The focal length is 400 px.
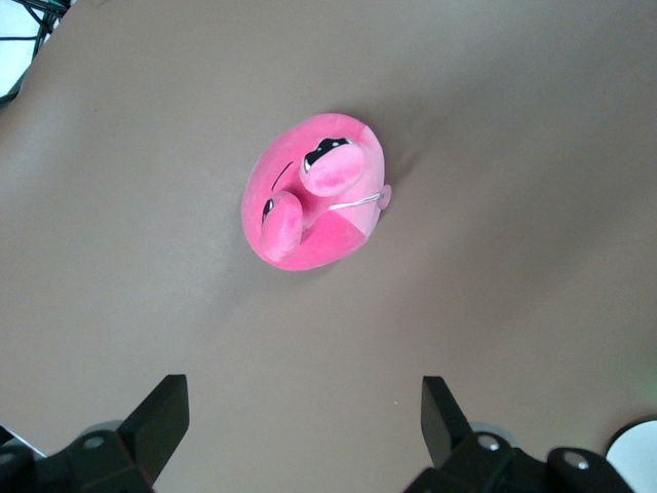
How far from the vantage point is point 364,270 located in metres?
0.547

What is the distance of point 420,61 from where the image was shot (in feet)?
1.599

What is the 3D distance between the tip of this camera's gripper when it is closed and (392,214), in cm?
39.3

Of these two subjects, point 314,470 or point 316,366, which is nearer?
point 316,366

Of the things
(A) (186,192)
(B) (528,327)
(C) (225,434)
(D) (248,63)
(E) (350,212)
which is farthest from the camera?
(C) (225,434)

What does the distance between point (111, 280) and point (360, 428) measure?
1.387 feet

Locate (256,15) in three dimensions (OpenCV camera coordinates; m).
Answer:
(-0.090, -0.283, 0.476)

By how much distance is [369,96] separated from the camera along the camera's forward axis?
496 mm

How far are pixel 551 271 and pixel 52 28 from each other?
2.346 feet

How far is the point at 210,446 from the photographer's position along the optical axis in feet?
2.006

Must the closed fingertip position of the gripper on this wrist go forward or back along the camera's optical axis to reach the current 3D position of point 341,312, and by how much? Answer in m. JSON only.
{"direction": "forward", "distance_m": 0.397}

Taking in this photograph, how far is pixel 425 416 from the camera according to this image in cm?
14.6

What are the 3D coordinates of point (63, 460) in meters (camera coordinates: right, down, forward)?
(-0.070, 0.054, 0.102)

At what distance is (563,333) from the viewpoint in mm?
568

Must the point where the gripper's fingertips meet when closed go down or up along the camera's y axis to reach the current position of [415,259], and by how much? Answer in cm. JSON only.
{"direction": "up", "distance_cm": 5.1}

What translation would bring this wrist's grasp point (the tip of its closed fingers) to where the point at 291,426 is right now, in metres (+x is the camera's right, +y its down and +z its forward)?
(-0.051, 0.205, 0.439)

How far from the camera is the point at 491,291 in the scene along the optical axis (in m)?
0.553

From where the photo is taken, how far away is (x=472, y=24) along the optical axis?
0.478 metres

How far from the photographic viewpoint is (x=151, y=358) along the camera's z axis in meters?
0.579

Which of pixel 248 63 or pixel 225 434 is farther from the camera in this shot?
pixel 225 434

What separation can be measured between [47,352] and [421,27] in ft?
2.227

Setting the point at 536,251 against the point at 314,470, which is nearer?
the point at 536,251

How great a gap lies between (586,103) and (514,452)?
0.534 m

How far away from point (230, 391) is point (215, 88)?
42.3cm

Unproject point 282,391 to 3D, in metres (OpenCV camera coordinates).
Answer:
(-0.072, 0.209, 0.590)

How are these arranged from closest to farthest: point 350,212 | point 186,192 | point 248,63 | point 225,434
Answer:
point 350,212
point 248,63
point 186,192
point 225,434

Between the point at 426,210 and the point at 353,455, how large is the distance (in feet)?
1.287
